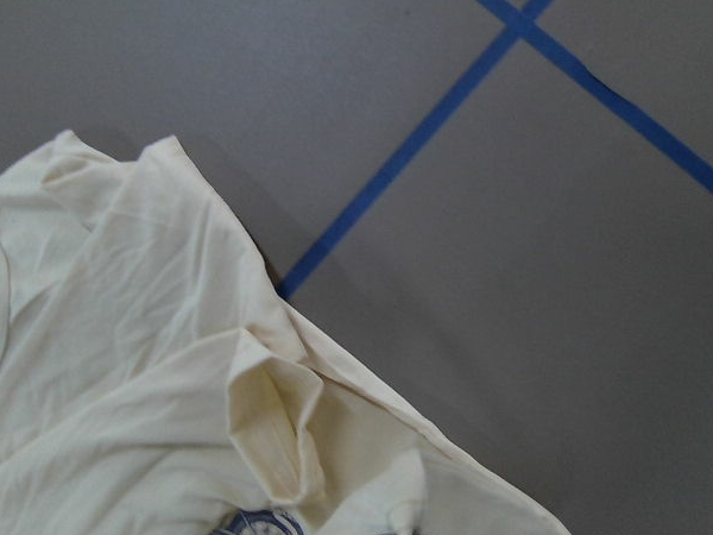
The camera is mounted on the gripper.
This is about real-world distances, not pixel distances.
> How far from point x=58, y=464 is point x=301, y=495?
Approximately 0.145 m.
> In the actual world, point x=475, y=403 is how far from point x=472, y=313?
My estimate is 0.048 m.
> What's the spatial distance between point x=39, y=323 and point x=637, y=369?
Estimated: 0.337 m.
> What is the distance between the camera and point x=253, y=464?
I'd say 0.284 m.
